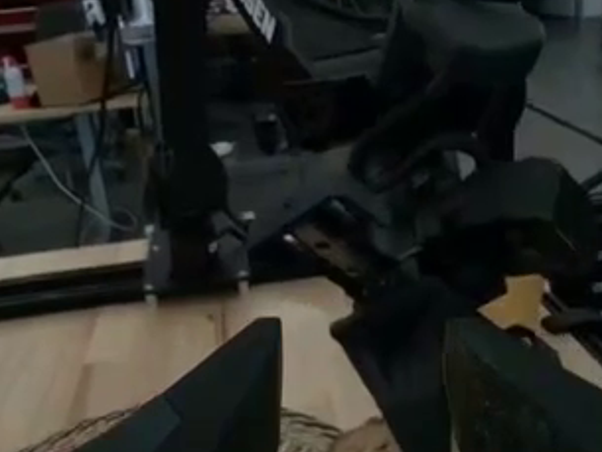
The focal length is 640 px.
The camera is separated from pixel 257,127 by 375.9 centimeters.
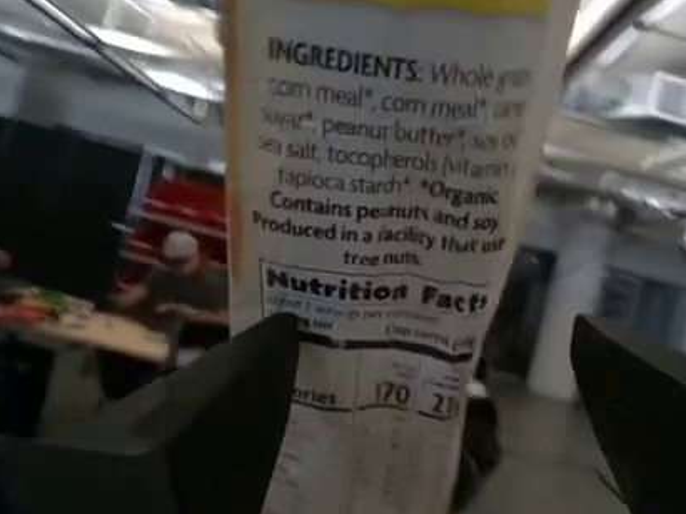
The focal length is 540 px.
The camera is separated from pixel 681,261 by 466.3 centimeters.
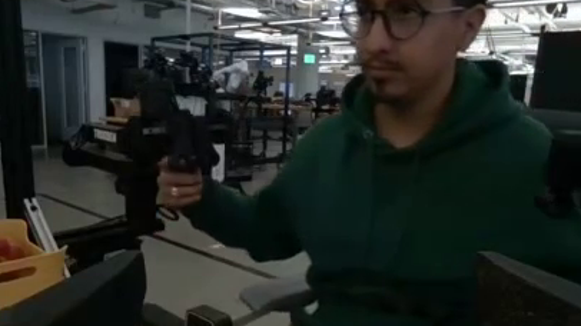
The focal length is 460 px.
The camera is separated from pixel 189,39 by 497.0 centimeters.
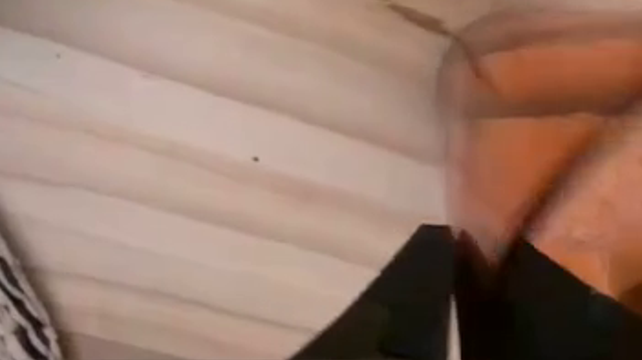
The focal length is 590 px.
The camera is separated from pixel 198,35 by 22.0 centimeters.
